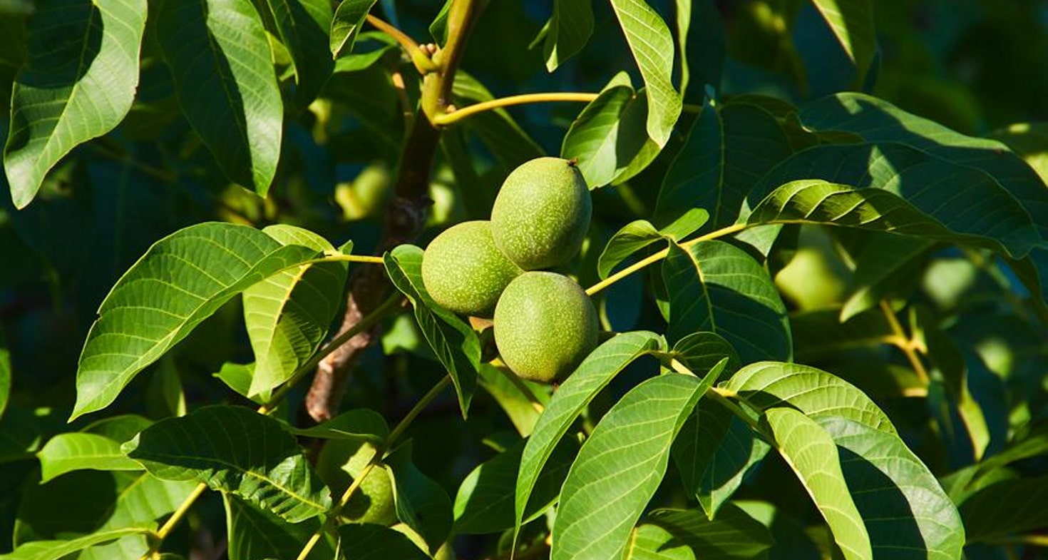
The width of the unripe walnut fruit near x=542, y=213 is 4.0 centimeters.
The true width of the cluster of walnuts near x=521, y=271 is 6.5 centimeters.
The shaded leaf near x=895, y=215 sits 73.9 centimeters from the camera.
